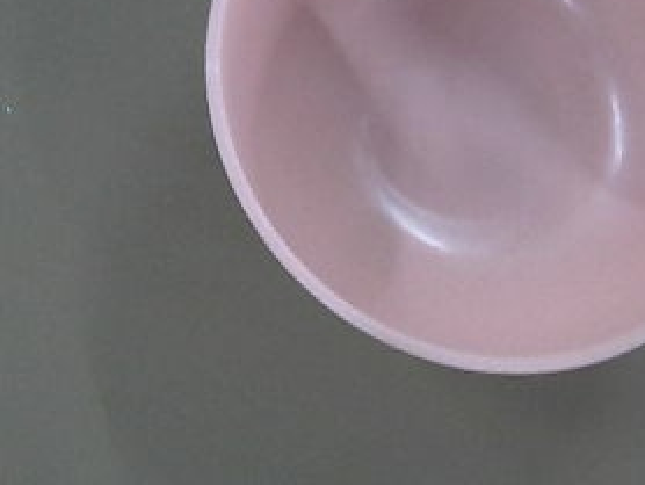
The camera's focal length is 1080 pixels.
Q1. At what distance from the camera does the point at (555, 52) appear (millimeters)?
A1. 286mm.

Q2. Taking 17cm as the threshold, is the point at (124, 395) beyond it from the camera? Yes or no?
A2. Yes.

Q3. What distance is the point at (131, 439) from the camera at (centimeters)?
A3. 27.7cm.

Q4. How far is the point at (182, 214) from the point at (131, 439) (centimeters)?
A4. 5.7cm.

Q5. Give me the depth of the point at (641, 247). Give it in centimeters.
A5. 26.1cm.

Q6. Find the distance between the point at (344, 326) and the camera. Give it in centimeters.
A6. 28.3cm.

